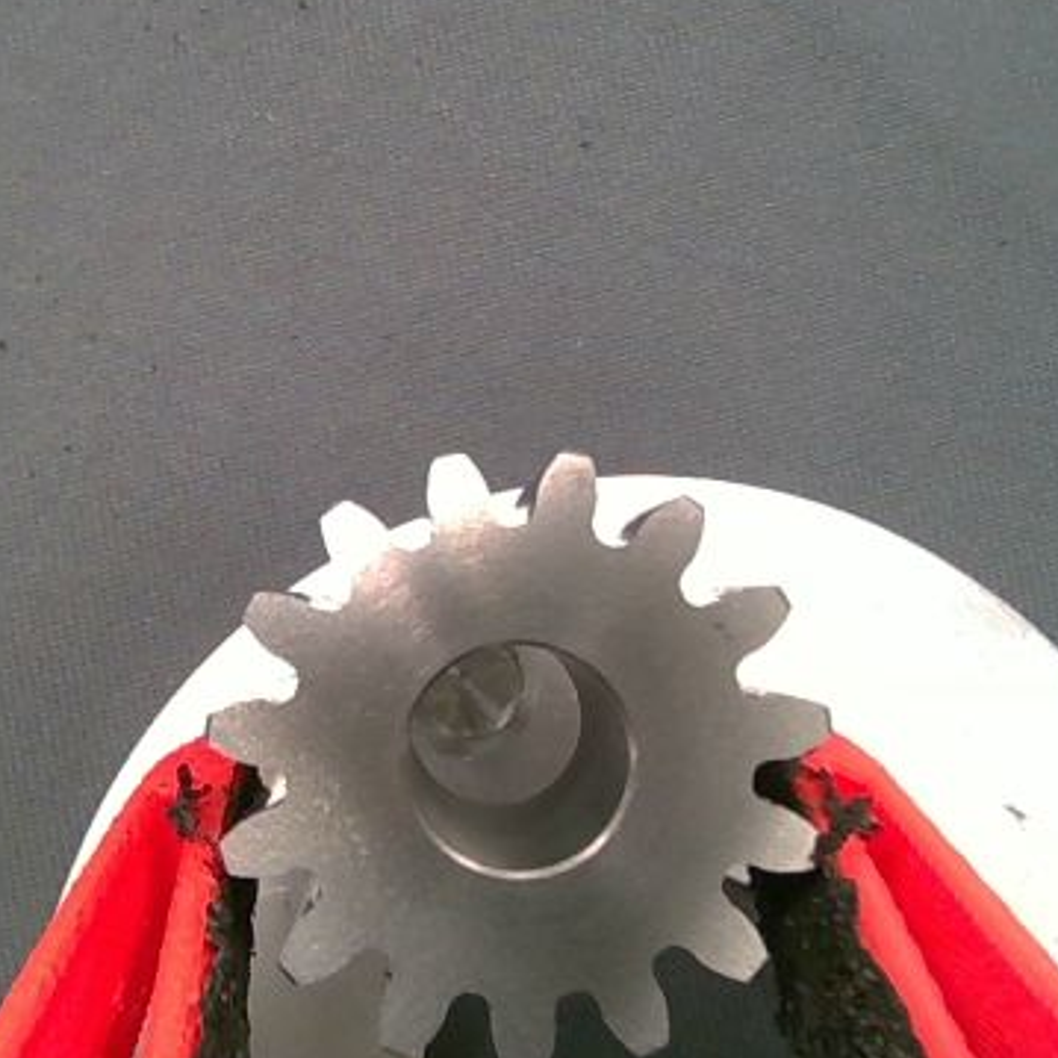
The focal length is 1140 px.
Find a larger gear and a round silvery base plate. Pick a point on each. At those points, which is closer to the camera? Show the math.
Larger gear: pixel (517, 744), depth ≈ 8.2 cm
Round silvery base plate: pixel (929, 670), depth ≈ 13.2 cm
Depths: 8.2 < 13.2
Answer: larger gear
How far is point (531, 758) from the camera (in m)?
0.08
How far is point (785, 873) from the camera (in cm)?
7.8
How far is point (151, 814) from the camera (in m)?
0.08
